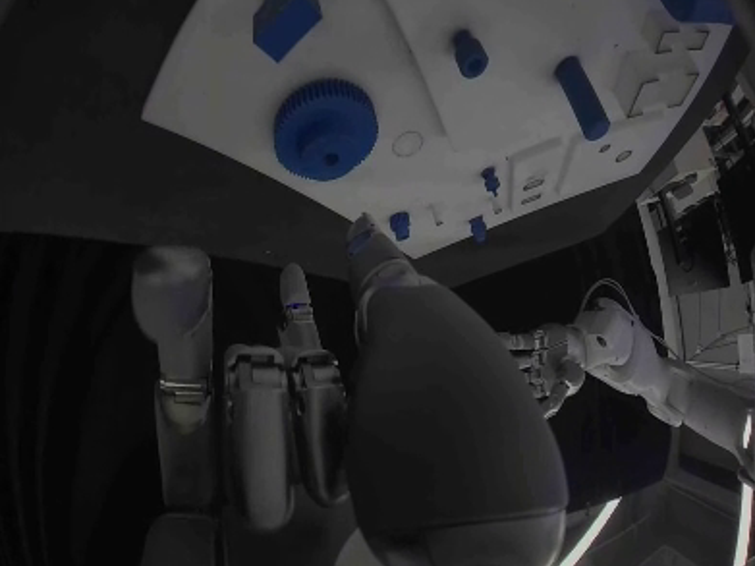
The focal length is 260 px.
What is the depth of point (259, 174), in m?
0.167
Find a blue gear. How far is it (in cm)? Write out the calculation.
Location: (323, 130)
Opposite edges: (326, 80), (326, 180)
Span in pixels = 180 - 80 = 100 px
Real span ~ 4.7 cm
Depth = focal length * real span / span in pixels = 260 * 4.7 / 100 = 12.2 cm
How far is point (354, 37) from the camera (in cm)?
8.9
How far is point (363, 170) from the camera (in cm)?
18.3
